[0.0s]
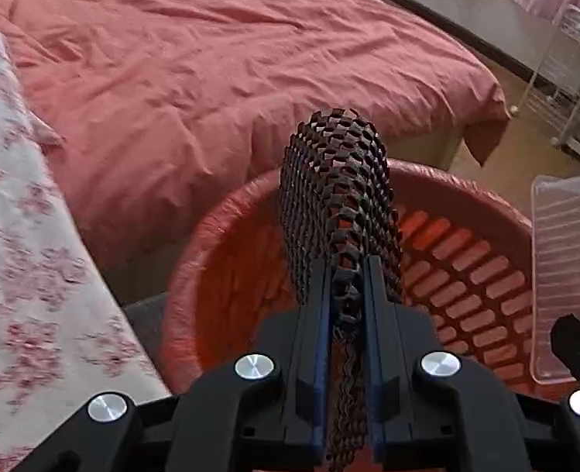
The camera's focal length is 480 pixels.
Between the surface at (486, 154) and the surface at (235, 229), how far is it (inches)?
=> 46.1
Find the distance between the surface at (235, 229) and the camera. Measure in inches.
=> 11.6
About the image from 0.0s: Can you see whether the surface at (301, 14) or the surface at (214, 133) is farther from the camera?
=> surface at (301, 14)
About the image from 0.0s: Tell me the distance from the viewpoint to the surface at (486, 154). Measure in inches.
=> 50.3
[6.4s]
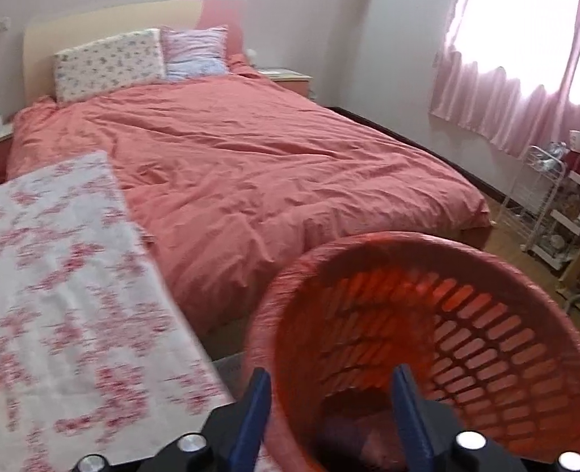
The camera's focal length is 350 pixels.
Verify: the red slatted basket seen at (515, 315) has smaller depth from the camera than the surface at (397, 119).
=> Yes
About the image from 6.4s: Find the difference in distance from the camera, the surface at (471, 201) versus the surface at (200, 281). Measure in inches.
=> 16.8
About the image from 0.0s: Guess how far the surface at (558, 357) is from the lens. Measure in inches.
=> 6.2
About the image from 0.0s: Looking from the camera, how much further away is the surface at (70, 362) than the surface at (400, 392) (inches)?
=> 5.0
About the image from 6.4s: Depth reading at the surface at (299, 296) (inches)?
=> 9.8
